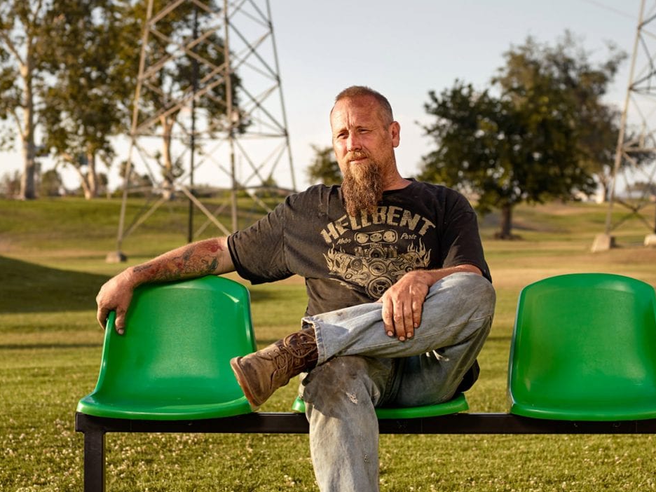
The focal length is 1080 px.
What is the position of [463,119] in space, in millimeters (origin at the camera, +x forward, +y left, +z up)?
(52575, -6652, 6207)

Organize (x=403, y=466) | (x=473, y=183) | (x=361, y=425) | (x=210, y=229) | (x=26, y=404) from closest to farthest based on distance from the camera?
(x=361, y=425) < (x=403, y=466) < (x=26, y=404) < (x=210, y=229) < (x=473, y=183)

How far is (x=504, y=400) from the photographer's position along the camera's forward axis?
833 cm

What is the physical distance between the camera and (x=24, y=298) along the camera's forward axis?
66.9 feet

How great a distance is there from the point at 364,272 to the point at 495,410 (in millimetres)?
4111

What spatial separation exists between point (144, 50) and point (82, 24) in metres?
28.5

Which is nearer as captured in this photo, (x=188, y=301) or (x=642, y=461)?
(x=188, y=301)

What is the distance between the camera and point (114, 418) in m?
4.09

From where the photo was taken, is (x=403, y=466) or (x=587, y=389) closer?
(x=587, y=389)

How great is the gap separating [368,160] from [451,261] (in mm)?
521

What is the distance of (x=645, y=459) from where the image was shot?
6.08 m

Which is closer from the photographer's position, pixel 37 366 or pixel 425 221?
pixel 425 221

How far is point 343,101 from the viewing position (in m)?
4.32

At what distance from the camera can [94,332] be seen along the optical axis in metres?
14.9

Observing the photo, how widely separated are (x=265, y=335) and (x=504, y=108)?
4097 cm

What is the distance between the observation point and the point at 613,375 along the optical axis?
4.33 m

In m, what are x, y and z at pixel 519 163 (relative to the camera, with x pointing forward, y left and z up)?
(50.57, -9.06, 3.89)

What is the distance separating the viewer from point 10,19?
55.6 m

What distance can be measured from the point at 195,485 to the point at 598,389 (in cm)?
230

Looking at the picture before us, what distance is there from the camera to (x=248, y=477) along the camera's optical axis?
580 centimetres

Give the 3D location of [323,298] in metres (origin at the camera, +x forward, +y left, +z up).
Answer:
(4.24, 0.02, -0.20)

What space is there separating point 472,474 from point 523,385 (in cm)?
162

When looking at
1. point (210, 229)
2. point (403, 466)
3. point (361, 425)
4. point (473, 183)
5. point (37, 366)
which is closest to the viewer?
point (361, 425)
